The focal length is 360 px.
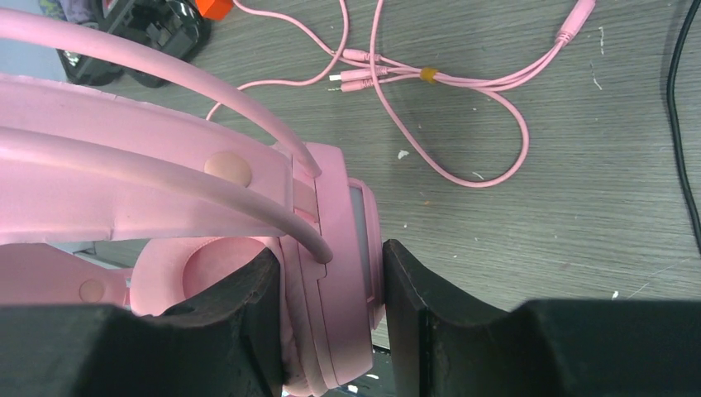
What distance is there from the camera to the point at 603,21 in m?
0.222

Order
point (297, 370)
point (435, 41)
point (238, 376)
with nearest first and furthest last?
point (238, 376), point (297, 370), point (435, 41)

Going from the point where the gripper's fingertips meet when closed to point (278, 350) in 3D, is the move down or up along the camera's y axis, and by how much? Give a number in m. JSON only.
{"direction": "down", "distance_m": 0.024}

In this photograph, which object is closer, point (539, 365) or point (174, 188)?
point (539, 365)

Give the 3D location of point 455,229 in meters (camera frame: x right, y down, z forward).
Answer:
(0.091, 0.022, 0.296)

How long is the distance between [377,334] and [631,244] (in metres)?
0.225

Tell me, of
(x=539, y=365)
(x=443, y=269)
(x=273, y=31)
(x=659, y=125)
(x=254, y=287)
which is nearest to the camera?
(x=539, y=365)

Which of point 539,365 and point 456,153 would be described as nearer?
point 539,365

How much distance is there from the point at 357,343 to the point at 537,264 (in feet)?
0.684

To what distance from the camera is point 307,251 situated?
11.0 centimetres

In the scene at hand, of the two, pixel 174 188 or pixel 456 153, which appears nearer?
pixel 174 188

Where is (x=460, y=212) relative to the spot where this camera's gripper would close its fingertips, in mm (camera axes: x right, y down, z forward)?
(96, -10, 141)

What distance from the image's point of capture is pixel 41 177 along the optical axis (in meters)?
0.072

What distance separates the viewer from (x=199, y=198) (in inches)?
3.26

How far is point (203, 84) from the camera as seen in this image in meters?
0.099

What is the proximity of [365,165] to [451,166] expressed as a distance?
7.8 centimetres

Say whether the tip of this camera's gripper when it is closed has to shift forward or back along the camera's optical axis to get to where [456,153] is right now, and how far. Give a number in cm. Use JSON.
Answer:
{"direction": "forward", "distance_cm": 13.4}

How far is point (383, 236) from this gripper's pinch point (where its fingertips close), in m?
0.186

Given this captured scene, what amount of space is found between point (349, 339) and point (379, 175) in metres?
0.221

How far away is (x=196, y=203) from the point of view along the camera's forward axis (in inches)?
3.29

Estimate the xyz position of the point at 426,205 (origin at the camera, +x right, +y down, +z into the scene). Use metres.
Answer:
(0.068, 0.002, 0.305)

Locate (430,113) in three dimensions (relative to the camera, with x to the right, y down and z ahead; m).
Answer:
(0.068, -0.072, 0.289)

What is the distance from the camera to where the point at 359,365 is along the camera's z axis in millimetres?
117

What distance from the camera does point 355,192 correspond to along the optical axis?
133 millimetres

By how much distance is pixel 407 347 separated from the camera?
84 mm

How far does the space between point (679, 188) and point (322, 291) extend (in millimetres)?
242
